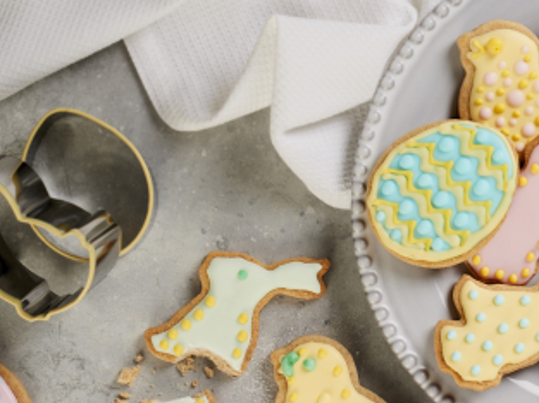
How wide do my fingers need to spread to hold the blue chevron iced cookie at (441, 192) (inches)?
2.4 inches
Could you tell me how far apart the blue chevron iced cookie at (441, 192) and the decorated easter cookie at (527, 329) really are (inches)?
3.0 inches
